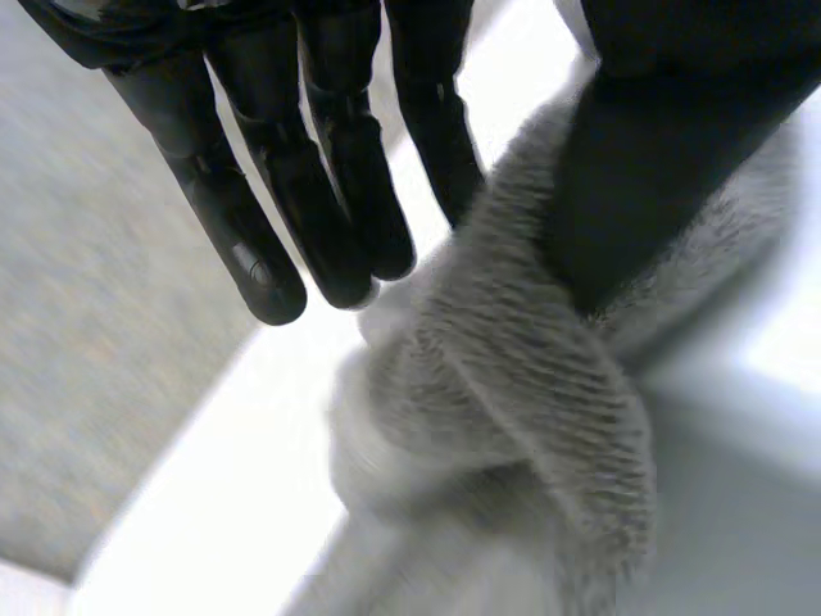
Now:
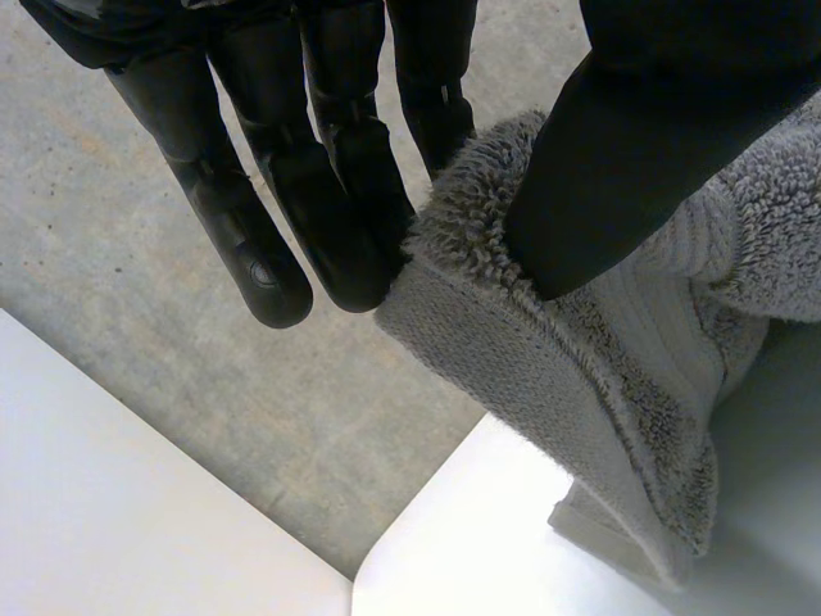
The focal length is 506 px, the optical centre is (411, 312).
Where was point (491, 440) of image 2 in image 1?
[204, 422]
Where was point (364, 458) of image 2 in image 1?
[78, 457]
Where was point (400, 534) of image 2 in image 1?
[121, 526]
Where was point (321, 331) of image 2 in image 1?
[5, 331]
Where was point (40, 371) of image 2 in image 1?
out of view
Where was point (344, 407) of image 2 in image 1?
[46, 408]
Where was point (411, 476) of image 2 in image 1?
[134, 467]
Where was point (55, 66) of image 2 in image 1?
out of view
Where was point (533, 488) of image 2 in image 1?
[215, 465]
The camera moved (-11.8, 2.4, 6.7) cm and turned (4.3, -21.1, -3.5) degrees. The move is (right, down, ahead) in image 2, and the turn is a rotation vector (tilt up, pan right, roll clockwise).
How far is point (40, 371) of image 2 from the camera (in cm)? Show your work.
In image 1: out of view, so can't triangulate
Depth by eye ≈ 56.0 cm
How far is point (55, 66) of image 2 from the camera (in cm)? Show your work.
In image 1: out of view, so can't triangulate
Depth by eye ≈ 59.0 cm
